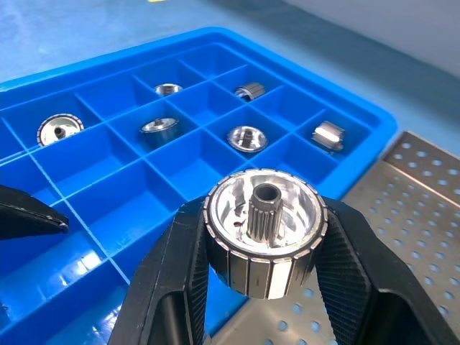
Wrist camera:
Query: how wide would u say the metal roller at pixel (262, 231) is
Result: About 0.03 m, judging by the image.
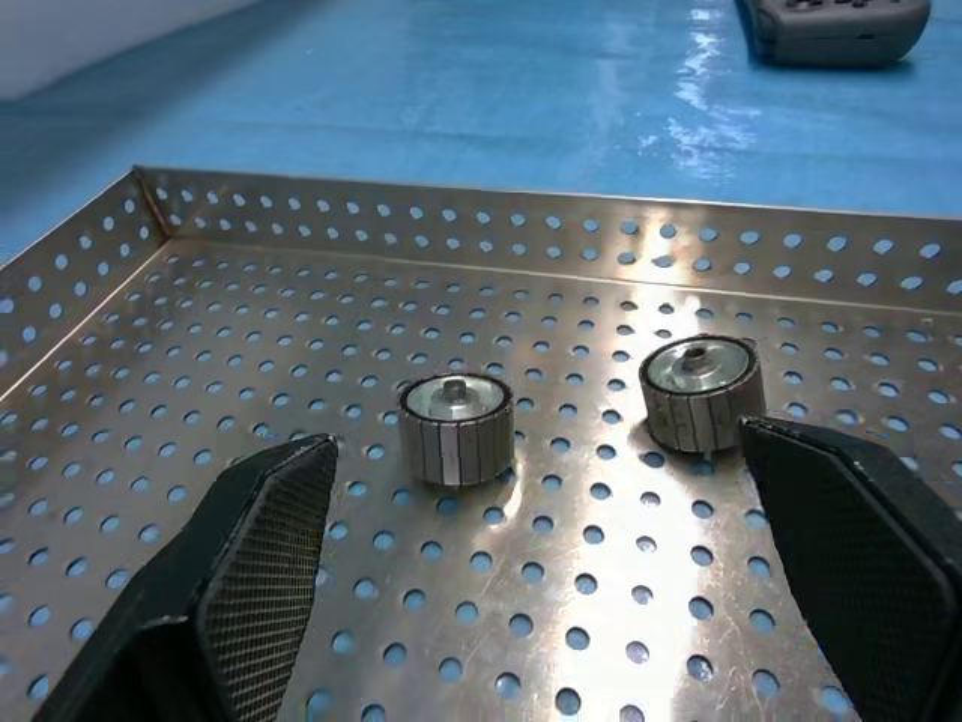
Query: how wide would u say the rollers at pixel (456, 427) is
Result: About 0.04 m, judging by the image.
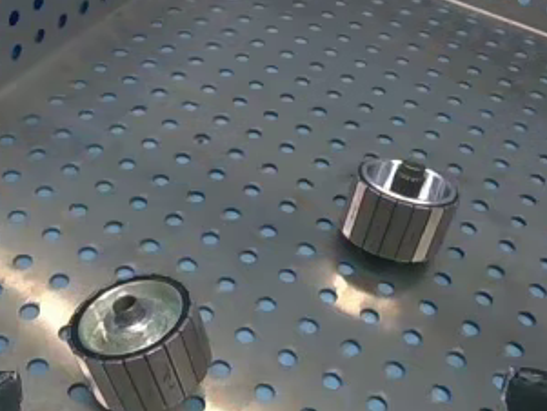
Query: how wide would u say the roller at pixel (139, 342) is
Result: About 0.04 m, judging by the image.
